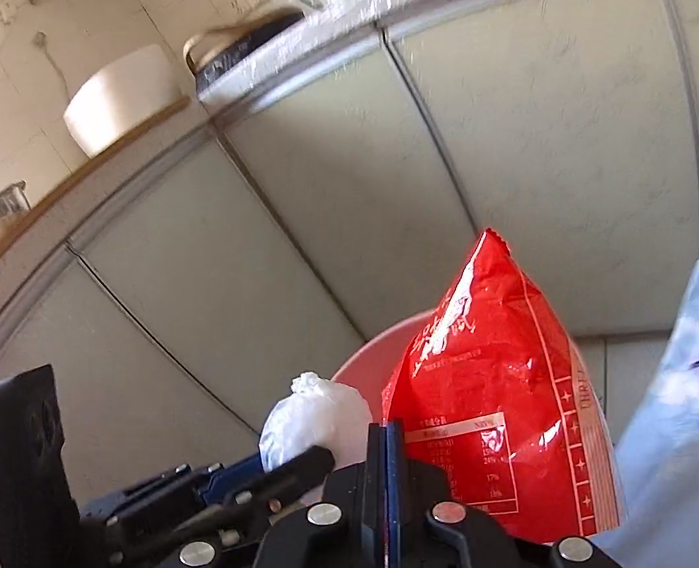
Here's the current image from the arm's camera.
Would you say the spot at pixel <269, 28> or the spot at pixel <241, 553> is farther from the camera?
Answer: The spot at pixel <269, 28> is farther.
Nearer to camera: the spot at pixel <102, 293>, or the spot at pixel <323, 200>?
Answer: The spot at pixel <102, 293> is the nearer one.
The spot at pixel <386, 64> closer than 100 centimeters to the lens?
Answer: Yes
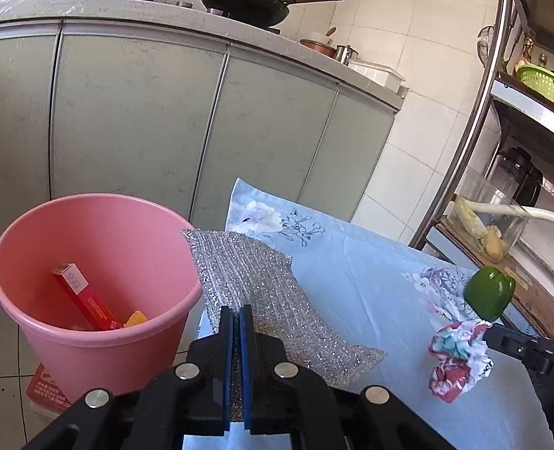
Would you say the spot at pixel <286, 231> or the spot at pixel <274, 76> is farther from the camera?
Answer: The spot at pixel <274, 76> is farther.
Nearer to camera: the spot at pixel <302, 394>, or the spot at pixel <225, 109>?
Answer: The spot at pixel <302, 394> is the nearer one.
The spot at pixel <235, 46> closer than 150 centimeters to the lens?
Answer: Yes
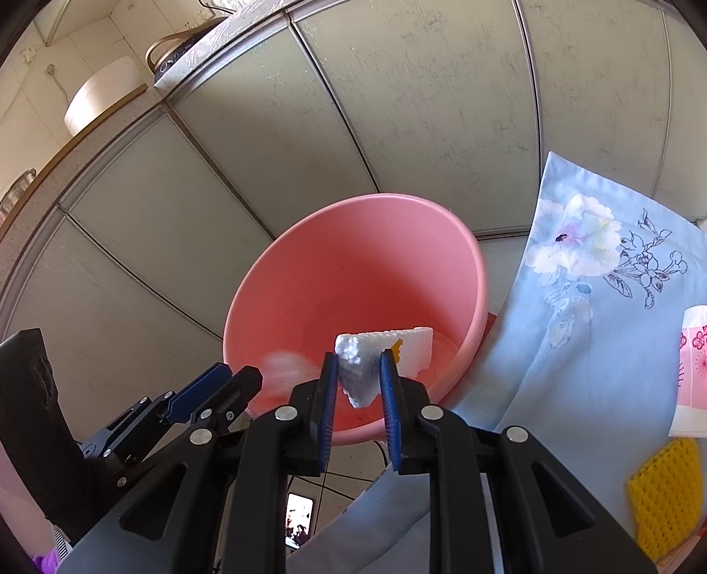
Would you say the spot at pixel <434, 396> or the spot at pixel <498, 438> is farther from the camera?
Answer: The spot at pixel <434, 396> is farther.
Nearer to camera: the spot at pixel <443, 423>, or the spot at pixel <293, 146>?
Answer: The spot at pixel <443, 423> is the nearer one.
The spot at pixel <143, 205> closer than 30 centimeters to the lens?
Answer: No
